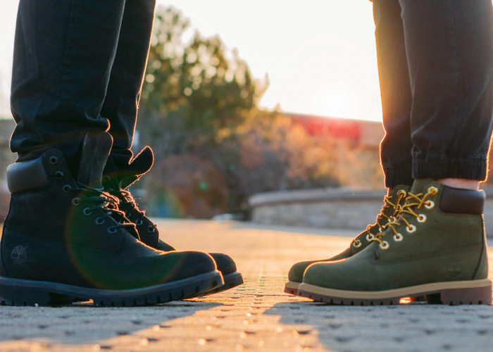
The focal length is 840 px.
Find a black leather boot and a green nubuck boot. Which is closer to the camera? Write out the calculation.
Black leather boot: at (144, 222), depth ≈ 130.7 cm
Green nubuck boot: at (414, 255), depth ≈ 118.4 cm
Comparison: 118.4 < 130.7
Closer: green nubuck boot
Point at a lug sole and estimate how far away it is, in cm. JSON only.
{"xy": [394, 296], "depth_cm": 115.7}
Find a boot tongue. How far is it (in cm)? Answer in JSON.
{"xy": [94, 158], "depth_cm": 119.2}
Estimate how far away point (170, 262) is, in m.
1.140
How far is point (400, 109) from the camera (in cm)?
132.4
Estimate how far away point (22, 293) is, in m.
1.172
